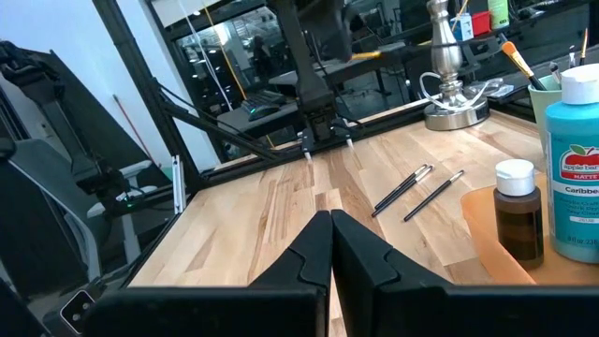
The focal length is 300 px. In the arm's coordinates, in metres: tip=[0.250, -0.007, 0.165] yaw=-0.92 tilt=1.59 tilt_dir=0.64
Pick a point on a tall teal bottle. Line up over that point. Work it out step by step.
Tall teal bottle: at (573, 115)
Going straight down, the gripper lands: below the picture
Offset right in the picture ≈ 0.178 m
Offset up in the picture ≈ 0.121 m
Picture right, in the arm's axes = (cos(yaw), sin(yaw)) = (cos(-0.92), sin(-0.92)) = (0.606, -0.796)
Picture up, in the arm's axes = (-sin(yaw), cos(yaw)) = (0.796, 0.606)
Move = offset right · picture right + offset up · picture up = 0.178 · (0.606, -0.796) + 0.121 · (0.796, 0.606) = (0.204, -0.068) m
Target = tip + move = (0.250, -0.007) + (0.204, -0.068) = (0.454, -0.075) m
Distance to move = √(0.204² + (-0.068)²) = 0.215 m
Lined up before the move (within 0.02 m)? 0.215 ≥ 0.02, so no
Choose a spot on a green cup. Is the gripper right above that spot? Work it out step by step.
Green cup: at (544, 98)
Going straight down, the gripper lands: below the picture
Offset right in the picture ≈ 0.264 m
Offset up in the picture ≈ 0.271 m
Picture right, in the arm's axes = (cos(yaw), sin(yaw)) = (cos(-0.92), sin(-0.92)) = (0.606, -0.796)
Picture up, in the arm's axes = (-sin(yaw), cos(yaw)) = (0.796, 0.606)
Move = offset right · picture right + offset up · picture up = 0.264 · (0.606, -0.796) + 0.271 · (0.796, 0.606) = (0.376, -0.046) m
Target = tip + move = (0.250, -0.007) + (0.376, -0.046) = (0.626, -0.053) m
Distance to move = √(0.376² + (-0.046)²) = 0.379 m
Lined up (within 0.02 m)? 0.379 ≥ 0.02, so no
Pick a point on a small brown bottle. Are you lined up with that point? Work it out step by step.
Small brown bottle: at (517, 193)
Going straight down, the gripper lands: below the picture
Offset right in the picture ≈ 0.137 m
Offset up in the picture ≈ 0.129 m
Picture right, in the arm's axes = (cos(yaw), sin(yaw)) = (cos(-0.92), sin(-0.92)) = (0.606, -0.796)
Picture up, in the arm's axes = (-sin(yaw), cos(yaw)) = (0.796, 0.606)
Move = offset right · picture right + offset up · picture up = 0.137 · (0.606, -0.796) + 0.129 · (0.796, 0.606) = (0.186, -0.031) m
Target = tip + move = (0.250, -0.007) + (0.186, -0.031) = (0.436, -0.038) m
Distance to move = √(0.186² + (-0.031)²) = 0.189 m
Lined up (within 0.02 m)? 0.189 ≥ 0.02, so no
